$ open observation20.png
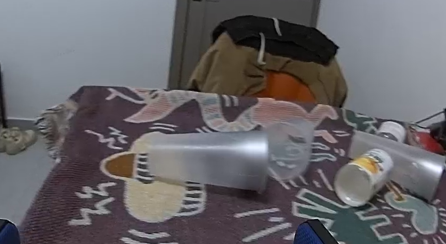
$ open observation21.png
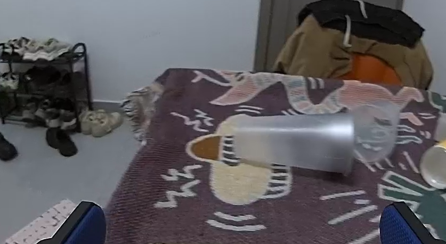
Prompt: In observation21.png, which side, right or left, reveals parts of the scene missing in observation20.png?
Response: left

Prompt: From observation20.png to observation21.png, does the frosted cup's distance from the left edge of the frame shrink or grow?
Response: grow

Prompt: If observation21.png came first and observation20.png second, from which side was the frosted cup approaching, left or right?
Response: right

